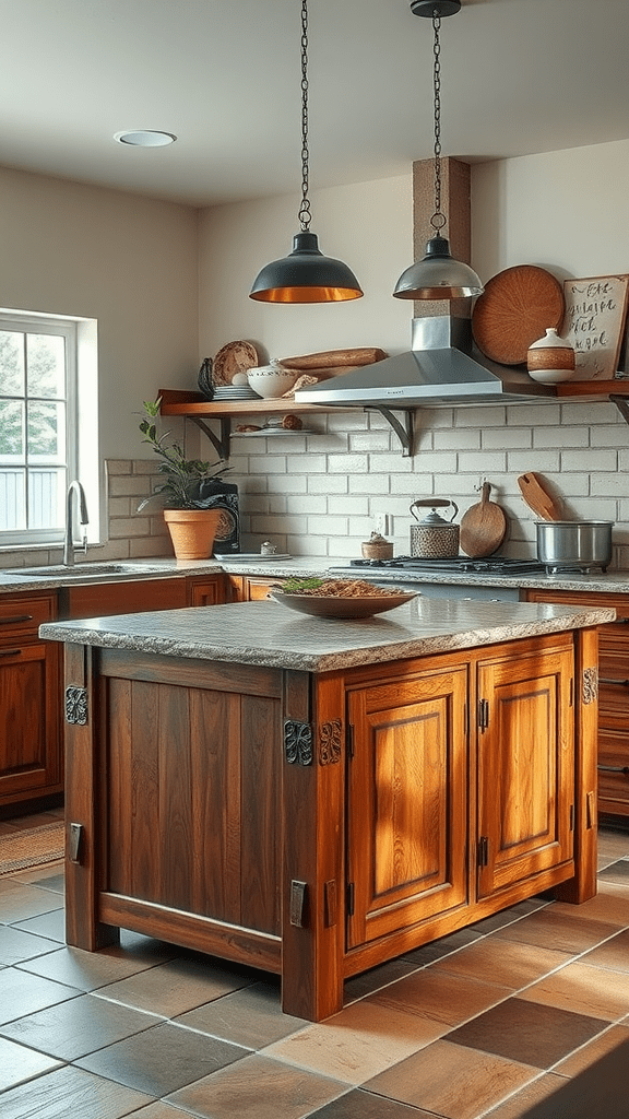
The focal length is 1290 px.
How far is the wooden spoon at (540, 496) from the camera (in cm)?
548.8
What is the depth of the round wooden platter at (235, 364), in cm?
651.6
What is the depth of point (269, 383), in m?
6.07
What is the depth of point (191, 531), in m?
6.23
